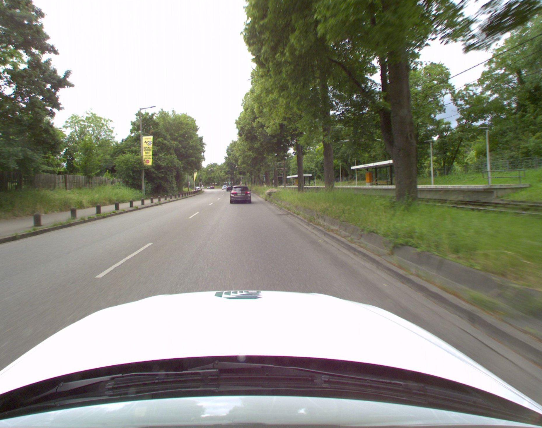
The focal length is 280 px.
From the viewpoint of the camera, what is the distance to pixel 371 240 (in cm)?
680

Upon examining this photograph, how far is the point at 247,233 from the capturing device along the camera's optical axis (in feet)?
29.6

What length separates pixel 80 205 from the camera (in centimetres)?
1879

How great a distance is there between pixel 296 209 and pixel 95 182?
20538mm

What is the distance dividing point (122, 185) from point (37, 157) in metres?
17.8

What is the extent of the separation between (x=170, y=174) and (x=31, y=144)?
24.1 meters

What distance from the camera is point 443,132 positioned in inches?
1565

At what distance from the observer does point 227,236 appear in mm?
8536

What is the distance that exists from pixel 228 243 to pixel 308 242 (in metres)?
2.07

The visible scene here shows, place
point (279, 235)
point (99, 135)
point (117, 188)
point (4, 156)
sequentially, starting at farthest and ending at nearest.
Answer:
point (99, 135), point (117, 188), point (4, 156), point (279, 235)

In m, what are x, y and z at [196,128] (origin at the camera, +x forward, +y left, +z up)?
(57.49, 16.07, 17.97)

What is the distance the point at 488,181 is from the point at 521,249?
78.6ft

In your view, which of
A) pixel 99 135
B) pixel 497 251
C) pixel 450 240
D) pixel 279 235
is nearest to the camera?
pixel 497 251

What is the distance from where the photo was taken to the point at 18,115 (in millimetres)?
12371

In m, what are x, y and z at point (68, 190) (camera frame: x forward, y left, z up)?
(20.59, 16.20, 1.76)

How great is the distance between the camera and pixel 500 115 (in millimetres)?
35522

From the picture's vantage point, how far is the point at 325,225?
970 cm

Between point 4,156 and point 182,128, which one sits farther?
point 182,128

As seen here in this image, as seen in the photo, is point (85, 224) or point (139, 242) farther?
point (85, 224)

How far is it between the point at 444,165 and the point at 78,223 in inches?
1697

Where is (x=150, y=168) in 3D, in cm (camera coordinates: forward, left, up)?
(3451, 1566, 573)

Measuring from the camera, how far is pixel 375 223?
7.36 m

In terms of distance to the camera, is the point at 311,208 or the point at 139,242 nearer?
the point at 139,242
